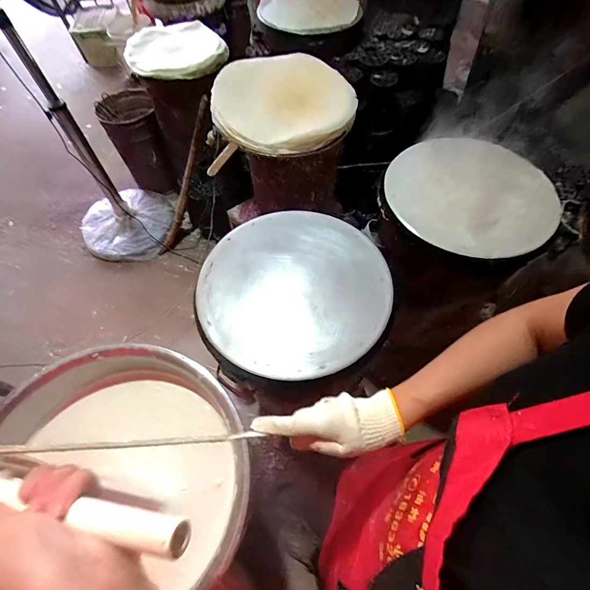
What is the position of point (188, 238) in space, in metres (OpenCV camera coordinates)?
(-0.542, -0.287, 1.757)

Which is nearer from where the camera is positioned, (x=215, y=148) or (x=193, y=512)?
(x=193, y=512)

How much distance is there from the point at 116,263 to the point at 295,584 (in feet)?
4.99

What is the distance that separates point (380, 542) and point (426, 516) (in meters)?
0.09

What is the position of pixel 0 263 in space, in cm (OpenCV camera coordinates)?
(-144.9, -15.8, 169.6)

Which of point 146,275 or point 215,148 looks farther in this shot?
point 146,275

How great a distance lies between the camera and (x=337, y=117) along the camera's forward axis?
108.0cm

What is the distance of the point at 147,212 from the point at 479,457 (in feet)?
6.07

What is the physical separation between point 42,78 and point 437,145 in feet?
4.35

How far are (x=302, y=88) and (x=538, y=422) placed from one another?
1088mm

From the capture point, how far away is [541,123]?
2.715ft

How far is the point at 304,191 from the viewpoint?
3.448 feet

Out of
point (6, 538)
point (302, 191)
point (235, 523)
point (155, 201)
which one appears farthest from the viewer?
point (155, 201)

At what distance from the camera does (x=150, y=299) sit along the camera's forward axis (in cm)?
160.5

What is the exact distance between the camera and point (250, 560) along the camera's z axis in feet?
3.54

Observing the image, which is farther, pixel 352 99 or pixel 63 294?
pixel 63 294

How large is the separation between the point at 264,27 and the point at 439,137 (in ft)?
3.52

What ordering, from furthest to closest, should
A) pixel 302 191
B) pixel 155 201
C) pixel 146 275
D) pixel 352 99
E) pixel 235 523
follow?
pixel 155 201 > pixel 146 275 > pixel 302 191 > pixel 352 99 > pixel 235 523

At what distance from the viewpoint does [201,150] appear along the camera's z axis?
142.2 centimetres

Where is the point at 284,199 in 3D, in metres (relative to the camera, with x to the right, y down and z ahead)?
(-0.034, -0.309, 1.116)

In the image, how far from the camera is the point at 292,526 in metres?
1.09

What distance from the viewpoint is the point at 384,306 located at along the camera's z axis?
63.3 cm

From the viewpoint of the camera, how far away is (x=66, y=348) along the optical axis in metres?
1.46
